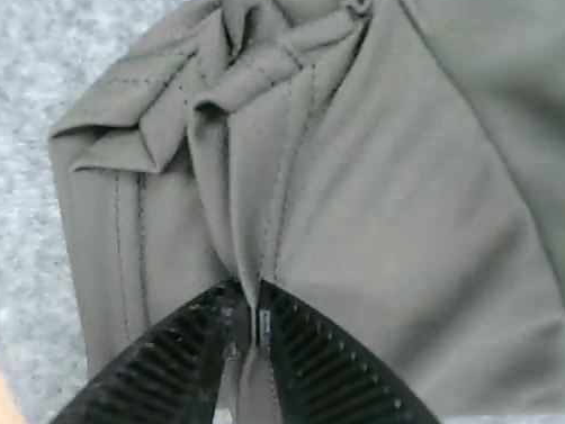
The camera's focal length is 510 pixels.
[request] Find out if the surface at (342, 289) is farther than 10 inches from the camera
Answer in JSON.
[reply] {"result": false}
[request] Looking at this photo, what's the depth of the surface at (236, 34)? In inches, please. Answer in JSON.
[reply] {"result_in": 4.5}
[request] Along the viewing direction, how far away is the surface at (114, 172)? In inches, please. Answer in JSON.
[reply] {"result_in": 5.0}
[request] How far is the surface at (342, 289) located from the surface at (400, 237)? In inches, please. Answer in JSON.
[reply] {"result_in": 0.8}
[request] Give me the depth of the surface at (214, 70). In inches, please. Answer in JSON.
[reply] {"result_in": 4.6}
[request] Please report the distance between the lens and the surface at (494, 138). In inches, please. Answer in JSON.
[reply] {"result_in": 5.2}
[request] Please report the distance between the lens and the surface at (400, 237). In inches, please. Answer in JSON.
[reply] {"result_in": 5.4}
[request] Need depth of the surface at (359, 244) from the camera. In inches, please. Answer in JSON.
[reply] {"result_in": 5.4}
